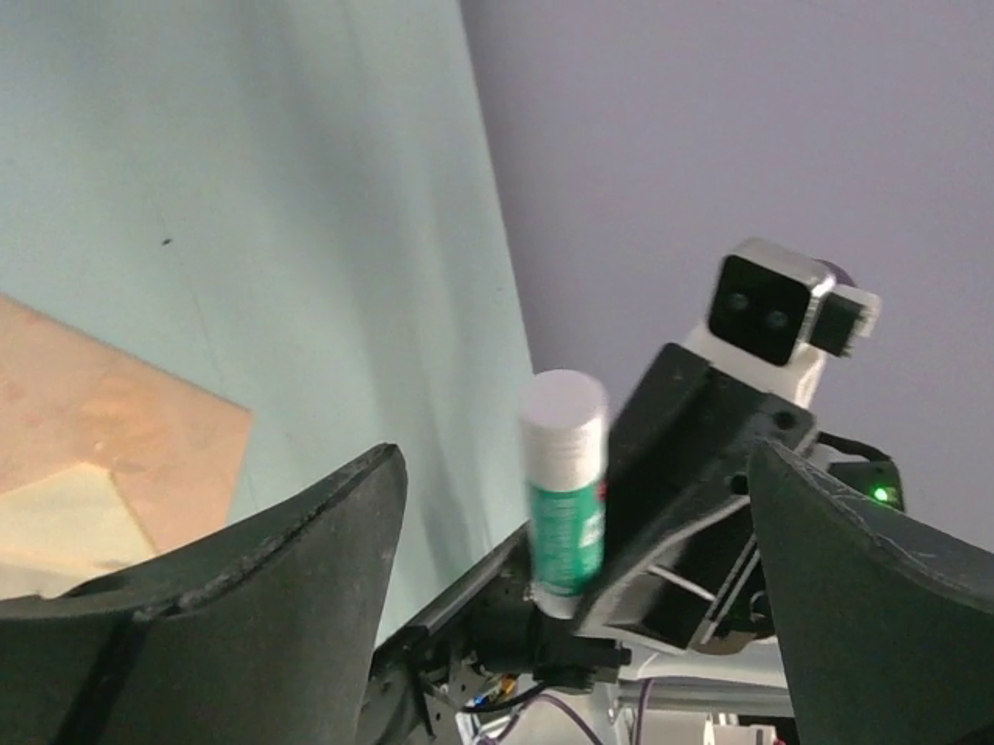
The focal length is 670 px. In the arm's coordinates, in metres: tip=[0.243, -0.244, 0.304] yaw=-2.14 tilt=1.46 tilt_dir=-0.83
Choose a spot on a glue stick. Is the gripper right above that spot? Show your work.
Glue stick: at (564, 402)
Going straight down, the gripper lands at: (578, 458)
Offset right in the image: about -0.007 m
Offset up in the image: about 0.011 m
Image right, in the arm's axes = (cos(yaw), sin(yaw)) = (cos(-2.14), sin(-2.14)) = (-0.539, -0.842)
Image up, in the arm's axes = (-sin(yaw), cos(yaw)) = (0.842, -0.539)
Move = offset right * image right + offset up * image up = -0.007 * (-0.539, -0.842) + 0.011 * (0.842, -0.539) = (0.013, 0.000) m
New position = tip + move = (0.243, -0.244) + (0.013, 0.000) = (0.256, -0.244) m
Distance to move = sqrt(0.013^2 + 0.000^2) = 0.013 m
Lined up (within 0.02 m)? 0.013 < 0.02, so yes
